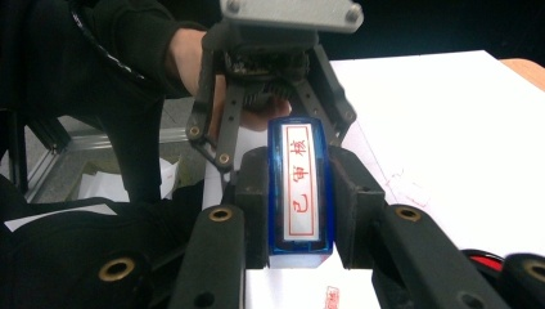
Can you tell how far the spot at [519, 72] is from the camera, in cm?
Approximately 48.6 centimeters.

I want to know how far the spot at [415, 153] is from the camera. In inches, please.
Approximately 13.2 inches.

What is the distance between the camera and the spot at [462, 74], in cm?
Approximately 45.6 centimeters.

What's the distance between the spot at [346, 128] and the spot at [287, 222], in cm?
Approximately 10.7 centimeters.

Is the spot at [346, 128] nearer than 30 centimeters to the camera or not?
Yes.

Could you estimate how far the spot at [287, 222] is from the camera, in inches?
Approximately 3.1 inches.

